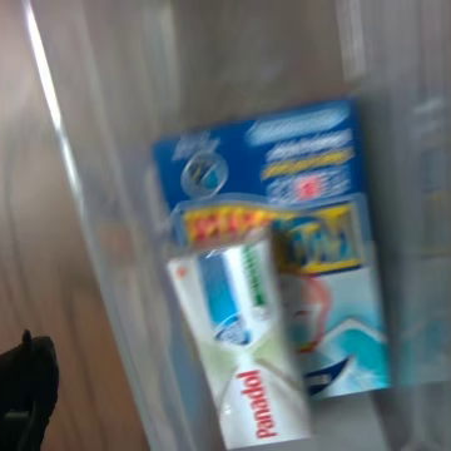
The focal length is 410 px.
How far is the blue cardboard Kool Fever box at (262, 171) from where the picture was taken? 193mm
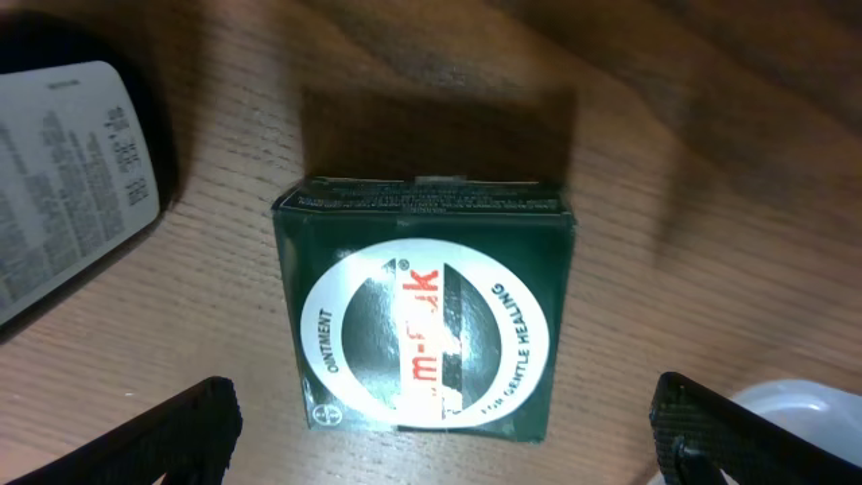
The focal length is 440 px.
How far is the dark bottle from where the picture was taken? 80mm
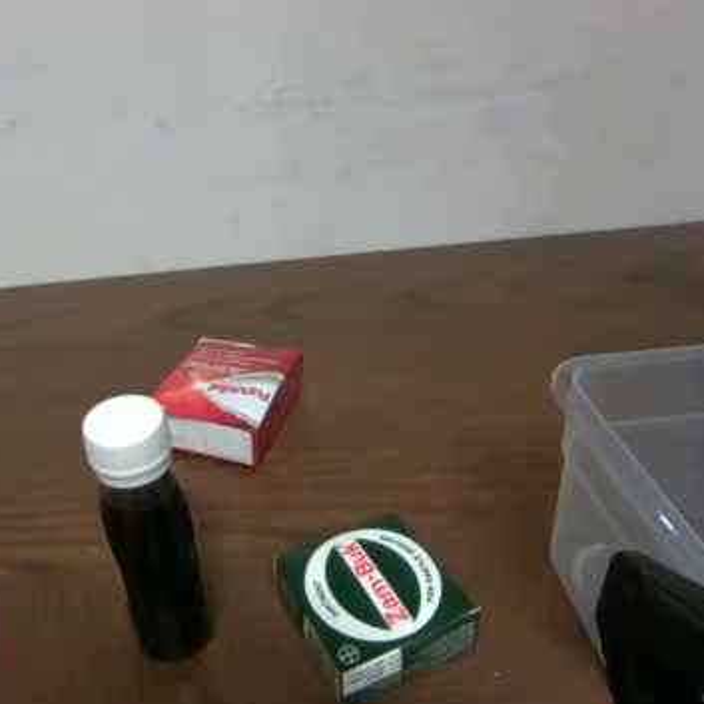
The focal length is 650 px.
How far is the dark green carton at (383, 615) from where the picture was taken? 250mm
